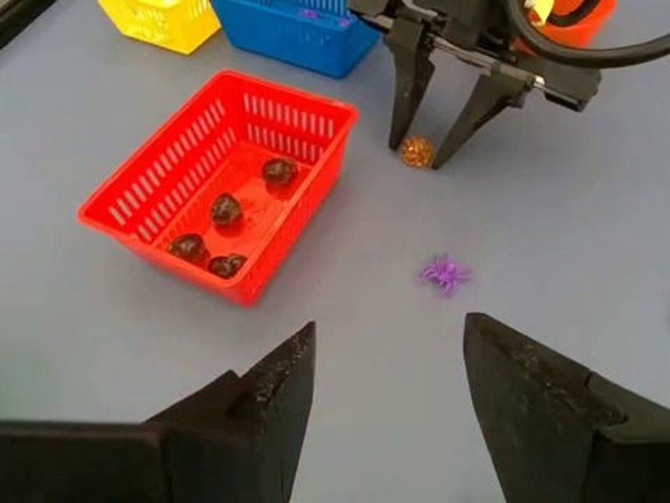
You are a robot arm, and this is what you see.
**Question:** Does the camera see the red basket seen at (225, 183) at a greater distance than pixel (48, 358)?
A: No B: Yes
**Answer:** B: Yes

**Question:** If you stretched a string from pixel (331, 243) straight to the red basket seen at (225, 183), how long would it be?
A: 9.7cm B: 13.7cm
**Answer:** A: 9.7cm

**Question:** I'm trying to tell which is farther from the camera, pixel (250, 398) or pixel (408, 260).
A: pixel (250, 398) B: pixel (408, 260)
**Answer:** B: pixel (408, 260)

**Question:** Tell me how far it is between pixel (48, 358) and pixel (480, 468).
A: 25.8cm B: 52.9cm C: 37.0cm
**Answer:** A: 25.8cm

**Question:** For this photo, is pixel (480, 468) or pixel (331, 243) closer to the camera?
A: pixel (331, 243) B: pixel (480, 468)
**Answer:** B: pixel (480, 468)

**Question:** Pixel (250, 214) is how far from pixel (408, 260)?
A: 3.1cm B: 6.1cm C: 11.7cm
**Answer:** C: 11.7cm

**Question:** Compute the depth of pixel (250, 214) in camera coordinates.
A: 12.1cm B: 19.9cm C: 32.6cm
**Answer:** C: 32.6cm

**Question:** camera to pixel (430, 125) distance pls
A: 73.0cm B: 37.8cm
**Answer:** B: 37.8cm

